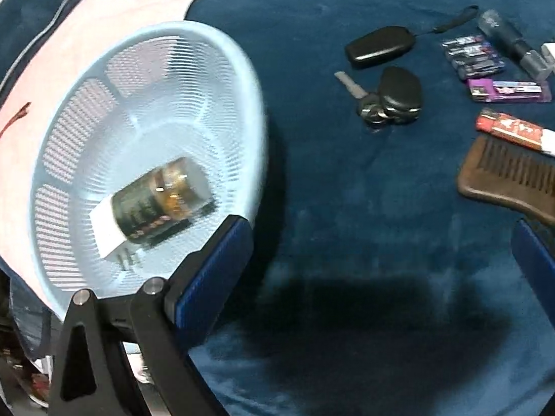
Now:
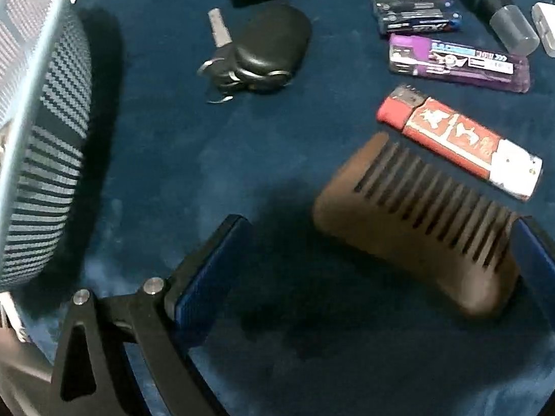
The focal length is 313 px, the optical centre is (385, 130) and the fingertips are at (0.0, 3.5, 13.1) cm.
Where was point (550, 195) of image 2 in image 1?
out of view
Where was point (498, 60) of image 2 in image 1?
[531, 86]
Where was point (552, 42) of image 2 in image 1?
out of view
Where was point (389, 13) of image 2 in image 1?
[465, 67]
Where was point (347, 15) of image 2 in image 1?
[436, 70]
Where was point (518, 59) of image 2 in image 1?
[541, 82]
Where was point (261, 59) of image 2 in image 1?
[401, 102]
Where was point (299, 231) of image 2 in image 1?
[450, 198]
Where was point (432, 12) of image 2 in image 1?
[488, 62]
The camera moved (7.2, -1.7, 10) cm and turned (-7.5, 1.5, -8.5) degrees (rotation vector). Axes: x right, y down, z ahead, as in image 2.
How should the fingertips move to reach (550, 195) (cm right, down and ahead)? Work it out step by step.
Same point in image 1: out of view, so can't triangulate
Depth ≈ 13.8 cm
Right of the camera ≈ 8.2 cm
Down from the camera ≈ 3.2 cm
Offset = (right, down, depth) − fingertips = (8.2, 3.2, 13.8) − (0.0, 3.5, 13.1) = (8.2, -0.3, 0.7) cm
Between the fingers? no
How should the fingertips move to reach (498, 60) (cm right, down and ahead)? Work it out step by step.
Same point in image 1: (531, 86)
Lens distortion: too large to triangulate
Depth ≈ 15.7 cm
Right of the camera ≈ 6.0 cm
Down from the camera ≈ -3.7 cm
Offset = (right, down, depth) − fingertips = (6.0, -3.7, 15.7) − (0.0, 3.5, 13.1) = (6.0, -7.2, 2.6) cm
Between the fingers? no
